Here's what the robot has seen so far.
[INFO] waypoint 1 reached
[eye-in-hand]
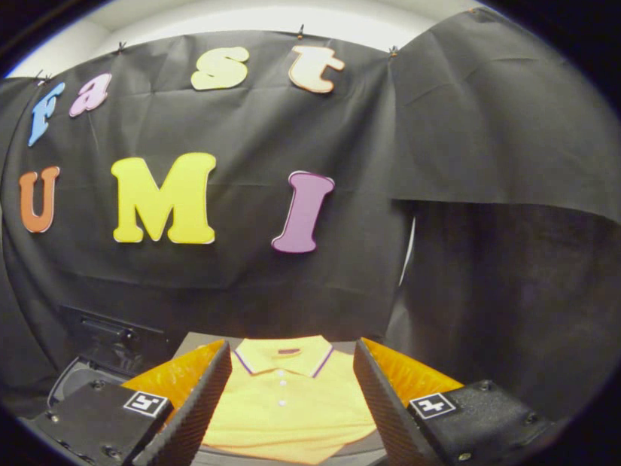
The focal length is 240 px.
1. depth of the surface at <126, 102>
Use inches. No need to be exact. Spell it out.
Twenty inches
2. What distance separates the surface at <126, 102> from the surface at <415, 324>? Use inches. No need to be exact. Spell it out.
Fifty-one inches
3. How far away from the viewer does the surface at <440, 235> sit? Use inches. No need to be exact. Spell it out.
Twenty-four inches
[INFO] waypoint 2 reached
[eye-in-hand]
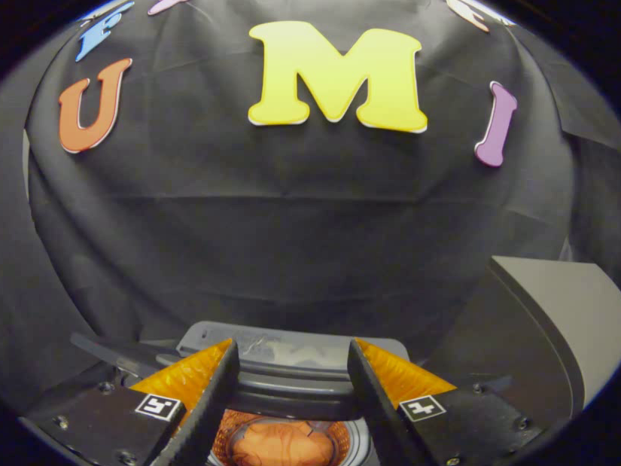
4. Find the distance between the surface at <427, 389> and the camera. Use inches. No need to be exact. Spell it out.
Three inches
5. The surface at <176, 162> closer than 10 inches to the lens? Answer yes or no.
No
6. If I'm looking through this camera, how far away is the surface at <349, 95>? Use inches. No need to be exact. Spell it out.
Sixteen inches
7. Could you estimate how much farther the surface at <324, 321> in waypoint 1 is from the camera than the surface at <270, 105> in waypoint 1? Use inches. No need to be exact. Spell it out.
Seven inches
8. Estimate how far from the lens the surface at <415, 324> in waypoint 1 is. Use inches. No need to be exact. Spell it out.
Twenty-six inches
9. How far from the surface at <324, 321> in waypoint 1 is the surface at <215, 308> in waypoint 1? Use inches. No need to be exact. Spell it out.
Fifteen inches
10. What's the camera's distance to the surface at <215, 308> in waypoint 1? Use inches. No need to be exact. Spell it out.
Twenty-eight inches
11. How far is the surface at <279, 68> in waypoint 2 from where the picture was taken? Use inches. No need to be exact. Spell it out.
Fourteen inches
